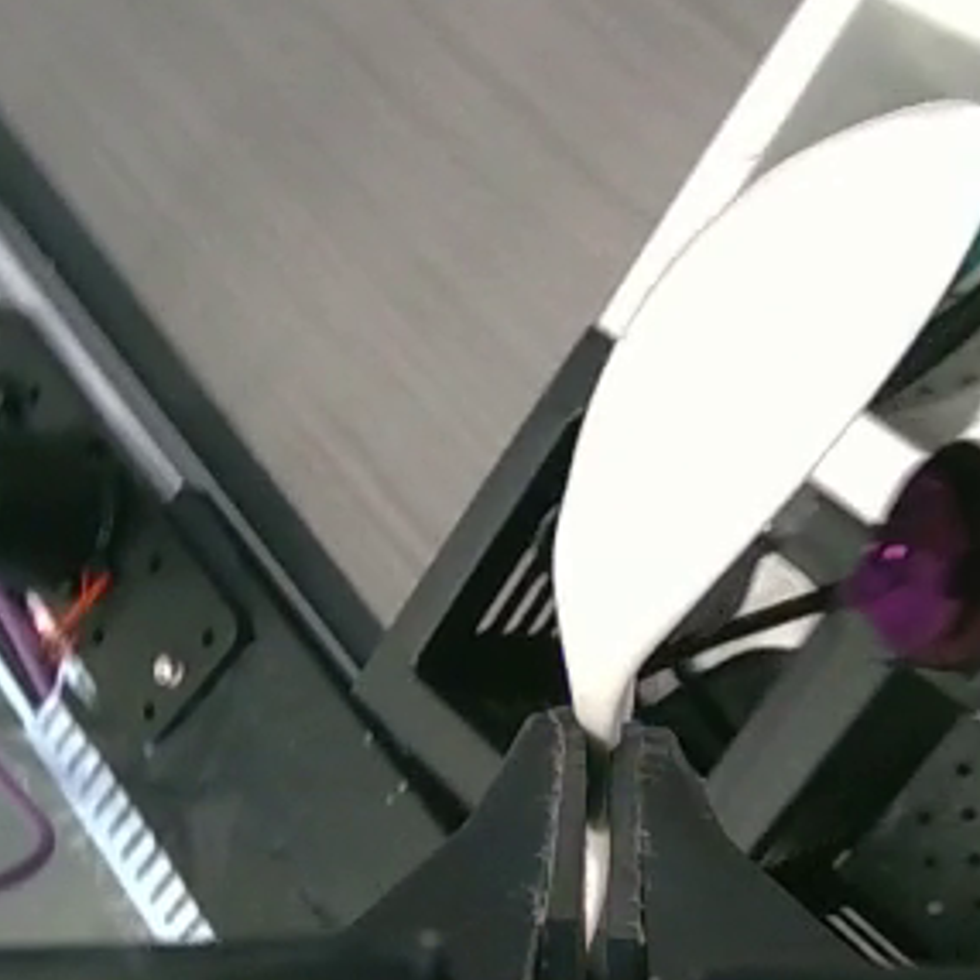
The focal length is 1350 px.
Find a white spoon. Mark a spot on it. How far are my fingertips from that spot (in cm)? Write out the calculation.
Where the fingertips would meet: pixel (606, 747), depth ≈ 14.9 cm
White spoon: pixel (776, 327), depth ≈ 11.9 cm
Forward = object depth - fingertip depth = 11.9 - 14.9 = -3.0 cm
Right of the fingertips ≈ 1.6 cm
Down from the fingertips ≈ -4.1 cm
Straight-line distance = √(forward² + right² + down²) = √((-3.0)² + 1.6² + (-4.1)²) = 5.3 cm
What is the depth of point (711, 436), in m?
0.120
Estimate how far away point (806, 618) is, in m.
0.314
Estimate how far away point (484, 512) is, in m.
0.313
